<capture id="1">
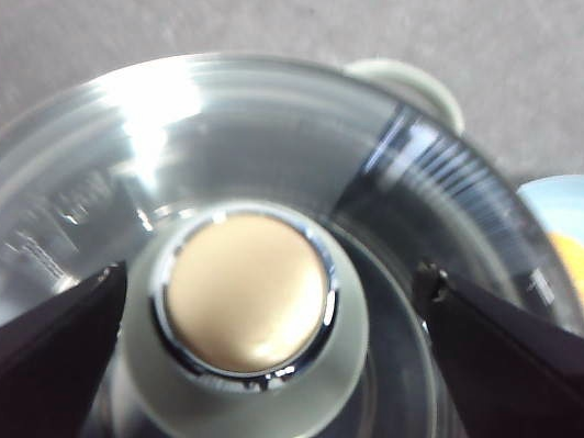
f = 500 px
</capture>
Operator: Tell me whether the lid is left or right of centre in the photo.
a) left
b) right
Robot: a
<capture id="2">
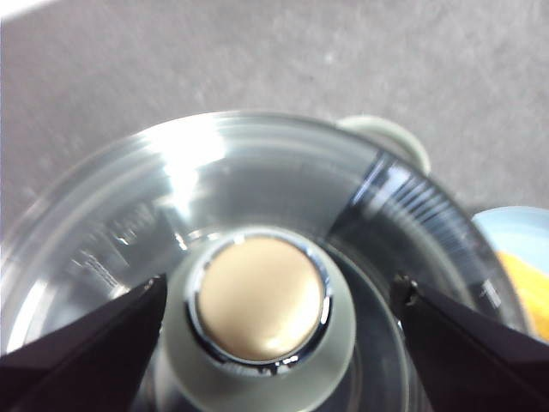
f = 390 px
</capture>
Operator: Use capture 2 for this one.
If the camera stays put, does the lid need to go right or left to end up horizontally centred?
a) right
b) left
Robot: a
